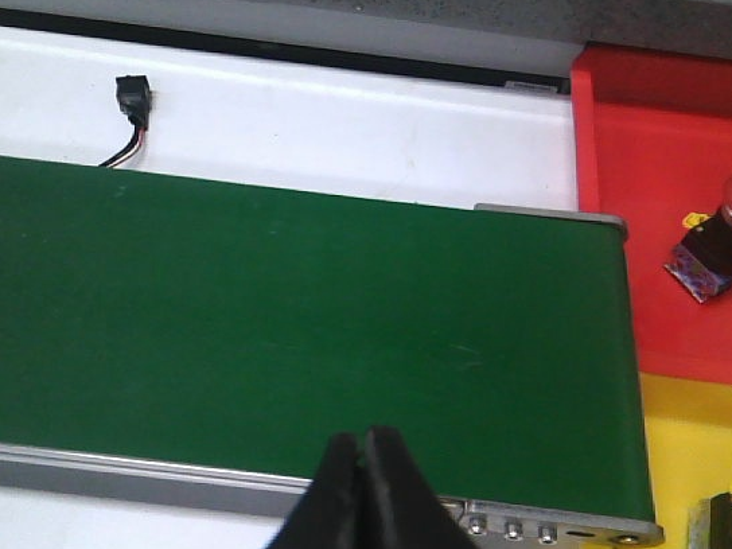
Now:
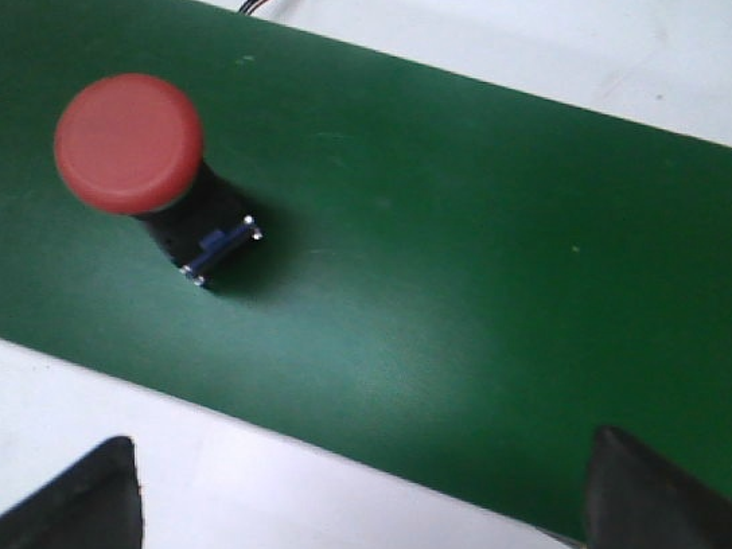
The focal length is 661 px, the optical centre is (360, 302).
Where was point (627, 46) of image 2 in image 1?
[387, 173]
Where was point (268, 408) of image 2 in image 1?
[114, 440]
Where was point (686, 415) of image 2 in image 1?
[446, 384]
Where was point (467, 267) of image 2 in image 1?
[269, 309]
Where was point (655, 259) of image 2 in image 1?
[406, 283]
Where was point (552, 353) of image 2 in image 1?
[341, 358]
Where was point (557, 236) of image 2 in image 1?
[333, 278]
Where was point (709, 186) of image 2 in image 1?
[434, 232]
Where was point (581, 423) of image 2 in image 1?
[370, 404]
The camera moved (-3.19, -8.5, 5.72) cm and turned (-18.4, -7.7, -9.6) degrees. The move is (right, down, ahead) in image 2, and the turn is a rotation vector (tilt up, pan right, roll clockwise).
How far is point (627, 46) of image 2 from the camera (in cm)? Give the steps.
Same point in image 1: (387, 173)
Lens distortion: small
With the camera's turn undone = (387, 173) rotated by (18.4, 7.7, 9.6) degrees = (531, -59)
Disparity in y = -59 − 46 = -105 px
Pixels from centre = -59 − 302 = -361 px
Depth = (focal length × move down − pixels from centre × move ahead) ÷ disparity = (661 × (-8.5) − (-361) × 5.72) ÷ (-105) = (-5618.5 − (-2064.92)) ÷ (-105) = -3553.58 ÷ (-105) = 33.8 cm
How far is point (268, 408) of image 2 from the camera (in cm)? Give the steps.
Same point in image 1: (114, 440)
Lens distortion: small
With the camera's turn undone = (114, 440) rotated by (18.4, 7.7, 9.6) degrees = (211, 191)
Disparity in y = 191 − 408 = -217 px
Pixels from centre = 191 − 302 = -111 px
Depth = (focal length × move down − pixels from centre × move ahead) ÷ disparity = (661 × (-8.5) − (-111) × 5.72) ÷ (-217) = (-5618.5 − (-634.92)) ÷ (-217) = -4983.58 ÷ (-217) = 23.0 cm
